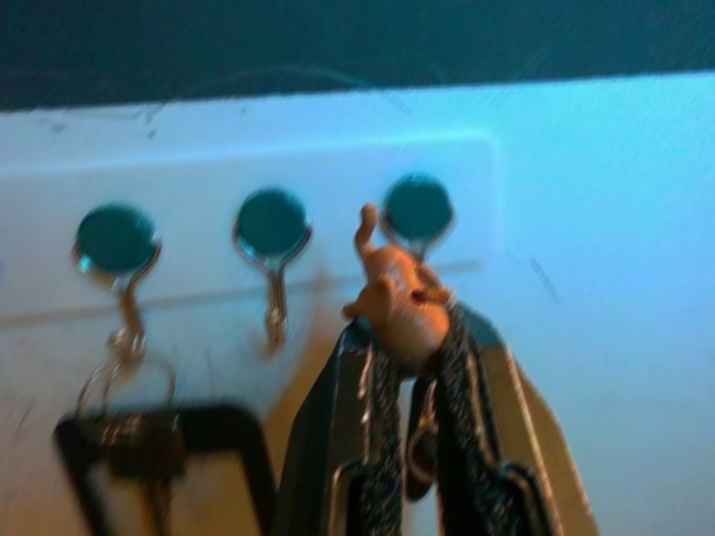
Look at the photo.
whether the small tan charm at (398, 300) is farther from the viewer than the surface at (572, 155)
no
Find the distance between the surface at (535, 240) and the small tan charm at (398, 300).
7.6 cm
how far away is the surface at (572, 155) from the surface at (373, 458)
11.9 cm
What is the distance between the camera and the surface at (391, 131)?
13.7 cm
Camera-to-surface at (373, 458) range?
6.9 cm
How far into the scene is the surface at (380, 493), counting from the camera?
6.7 cm
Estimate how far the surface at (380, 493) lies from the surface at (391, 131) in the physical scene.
10.3 cm
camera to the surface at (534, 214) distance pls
14.5 cm
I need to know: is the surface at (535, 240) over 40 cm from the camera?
no
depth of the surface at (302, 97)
13.4 cm
